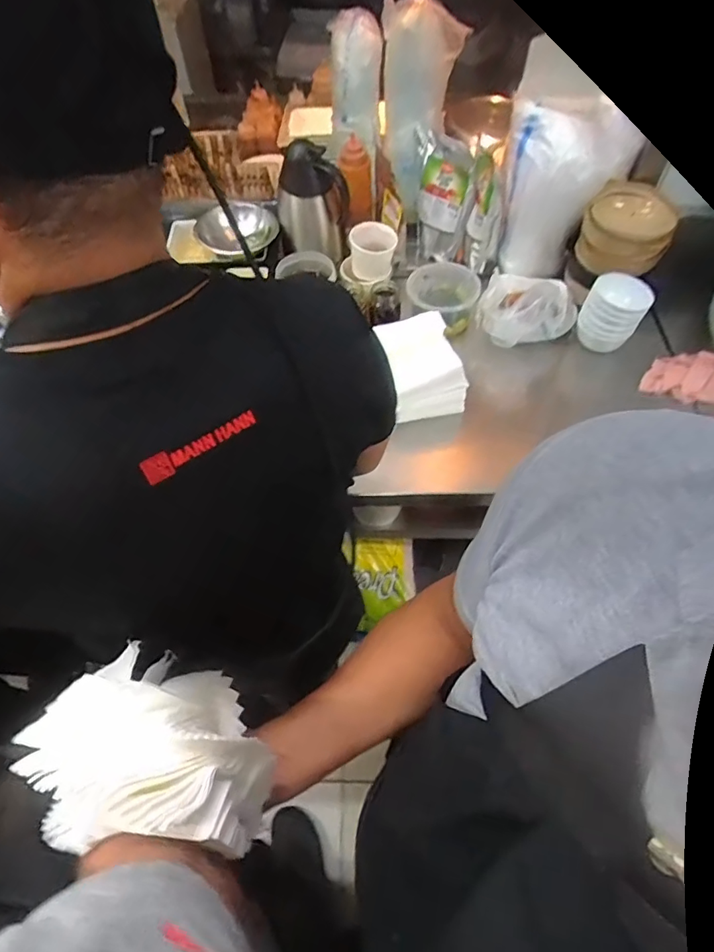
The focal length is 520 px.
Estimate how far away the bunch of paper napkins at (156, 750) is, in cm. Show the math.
Opposite edges: (9, 768), (273, 766)
True span ≈ 21.7 cm
Apparent span = √((273 - 9)² + (768 - 766)²) = 264 px
Depth = focal length · true span / apparent span = 520 · 21.7 / 264 = 42.7 cm
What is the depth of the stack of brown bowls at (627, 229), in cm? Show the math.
Opposite edges: (579, 227), (677, 227)
True span ≈ 17.9 cm
Apparent span = 677 - 579 = 98 px
Depth = focal length · true span / apparent span = 520 · 17.9 / 98 = 95.0 cm
